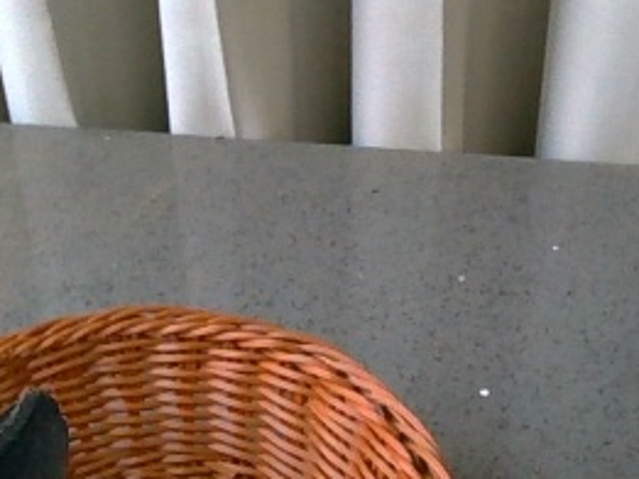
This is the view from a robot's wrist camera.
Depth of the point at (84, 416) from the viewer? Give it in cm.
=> Looks like 39.9 cm.
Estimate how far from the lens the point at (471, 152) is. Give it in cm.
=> It's 68.4 cm away.
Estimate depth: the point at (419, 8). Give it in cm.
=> Roughly 61.2 cm.
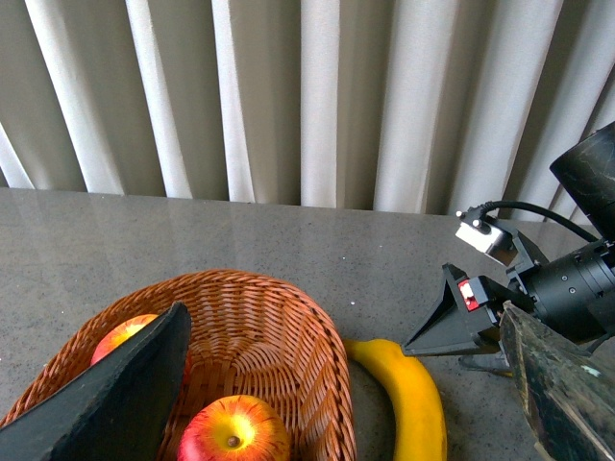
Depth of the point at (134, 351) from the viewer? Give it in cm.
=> Looks like 7.7 cm.
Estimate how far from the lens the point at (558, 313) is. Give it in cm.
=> It's 23.5 cm away.
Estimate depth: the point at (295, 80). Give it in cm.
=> Roughly 60.6 cm.
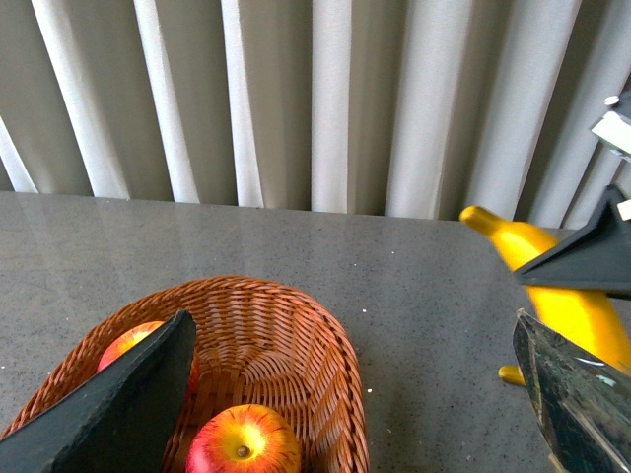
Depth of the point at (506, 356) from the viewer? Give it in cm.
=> Looks like 41.3 cm.
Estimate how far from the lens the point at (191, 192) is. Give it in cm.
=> It's 68.3 cm away.
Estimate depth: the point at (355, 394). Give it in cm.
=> Roughly 28.0 cm.
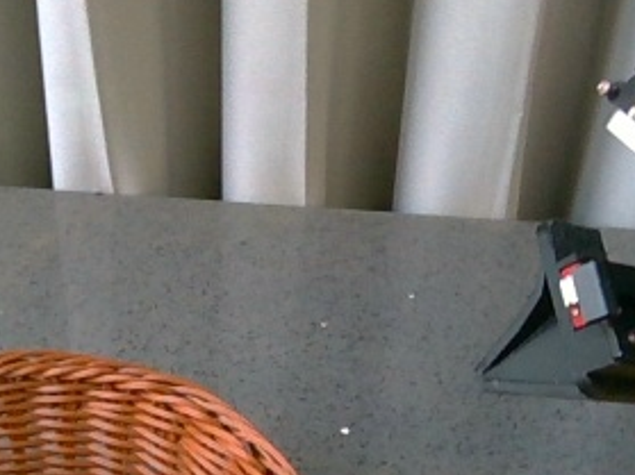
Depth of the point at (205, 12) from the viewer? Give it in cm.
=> Looks like 64.6 cm.
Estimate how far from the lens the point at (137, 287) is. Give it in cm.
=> It's 57.2 cm away.
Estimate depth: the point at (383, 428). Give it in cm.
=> Roughly 47.2 cm.
